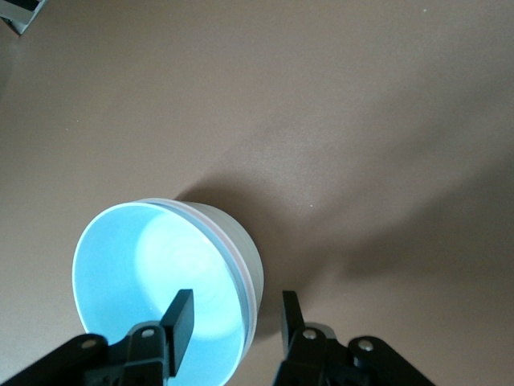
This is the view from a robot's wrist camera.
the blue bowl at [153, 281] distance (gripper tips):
0.10 m
